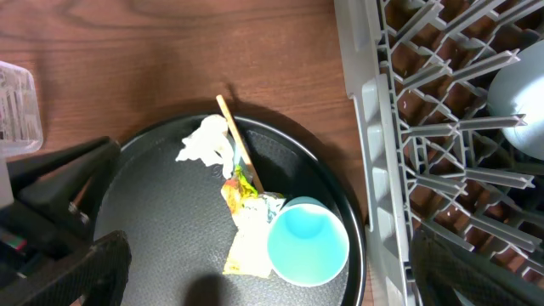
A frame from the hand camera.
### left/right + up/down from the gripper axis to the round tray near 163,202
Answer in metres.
left by 0.137, down by 0.134

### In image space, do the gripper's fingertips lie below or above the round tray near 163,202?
below

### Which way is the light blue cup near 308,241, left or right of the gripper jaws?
right

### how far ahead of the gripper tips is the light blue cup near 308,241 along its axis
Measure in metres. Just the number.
0.173

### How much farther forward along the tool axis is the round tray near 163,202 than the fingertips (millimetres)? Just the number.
220

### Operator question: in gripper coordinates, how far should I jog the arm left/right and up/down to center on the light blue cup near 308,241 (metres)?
right by 0.044, down by 0.154

